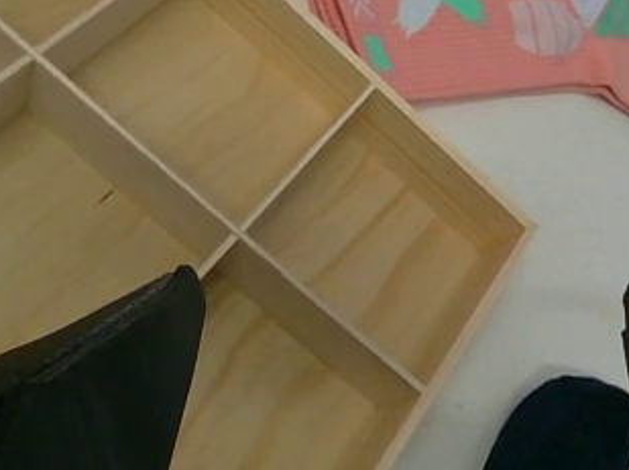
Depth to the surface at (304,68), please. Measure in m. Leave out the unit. 0.419
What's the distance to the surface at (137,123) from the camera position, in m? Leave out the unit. 0.395
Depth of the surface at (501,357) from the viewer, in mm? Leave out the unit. 430
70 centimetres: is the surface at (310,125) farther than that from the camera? nope
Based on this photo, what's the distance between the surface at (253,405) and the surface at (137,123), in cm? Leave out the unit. 14.4
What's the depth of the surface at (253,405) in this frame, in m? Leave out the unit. 0.373
